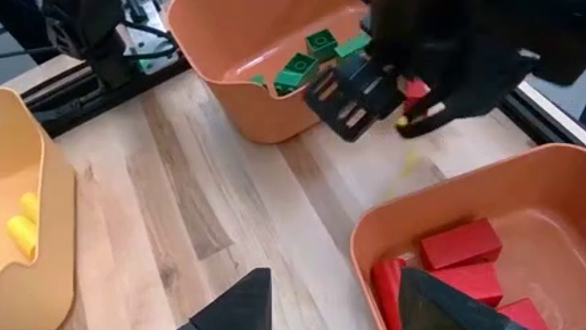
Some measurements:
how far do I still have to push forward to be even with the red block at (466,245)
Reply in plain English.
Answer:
Still 23.4 cm.
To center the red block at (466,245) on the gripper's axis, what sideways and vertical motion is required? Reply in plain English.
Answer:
The alignment correction needed for the red block at (466,245) in the gripper's own frame is 13.7 cm to the right and 9.6 cm down.
